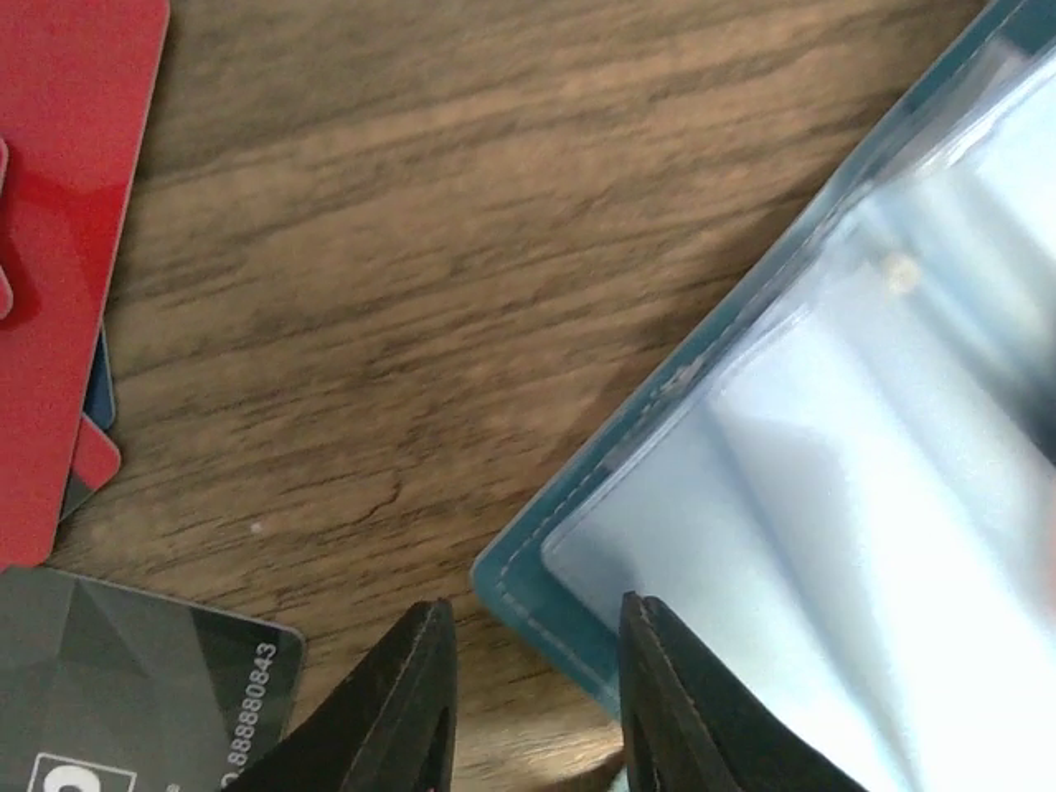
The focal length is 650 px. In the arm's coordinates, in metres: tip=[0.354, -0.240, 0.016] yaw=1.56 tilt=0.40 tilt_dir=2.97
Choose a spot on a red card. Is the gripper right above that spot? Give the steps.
Red card: at (78, 58)
Where the gripper would land: (536, 623)
Offset right in the image ≈ -0.065 m
Offset up in the image ≈ 0.083 m
Image right, in the arm's axes = (cos(yaw), sin(yaw)) = (cos(1.56), sin(1.56)) = (0.011, 1.000)
Image up, in the arm's axes = (-sin(yaw), cos(yaw)) = (-1.000, 0.011)
Move = offset right · image right + offset up · image up = -0.065 · (0.011, 1.000) + 0.083 · (-1.000, 0.011) = (-0.084, -0.064) m
New position = tip + move = (0.354, -0.240) + (-0.084, -0.064) = (0.270, -0.304) m
Length of the move = √((-0.084)² + (-0.064)²) = 0.106 m
Lined up (within 0.02 m)? 0.106 ≥ 0.02, so no
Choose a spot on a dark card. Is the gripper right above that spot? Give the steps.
Dark card: at (134, 692)
Where the gripper would land: (536, 623)
Offset right in the image ≈ -0.062 m
Offset up in the image ≈ -0.010 m
Image right, in the arm's axes = (cos(yaw), sin(yaw)) = (cos(1.56), sin(1.56)) = (0.011, 1.000)
Image up, in the arm's axes = (-sin(yaw), cos(yaw)) = (-1.000, 0.011)
Move = offset right · image right + offset up · image up = -0.062 · (0.011, 1.000) + (-0.010) · (-1.000, 0.011) = (0.009, -0.062) m
New position = tip + move = (0.354, -0.240) + (0.009, -0.062) = (0.363, -0.302) m
Length of the move = √(0.009² + (-0.062)²) = 0.063 m
Lined up (within 0.02 m)? 0.063 ≥ 0.02, so no
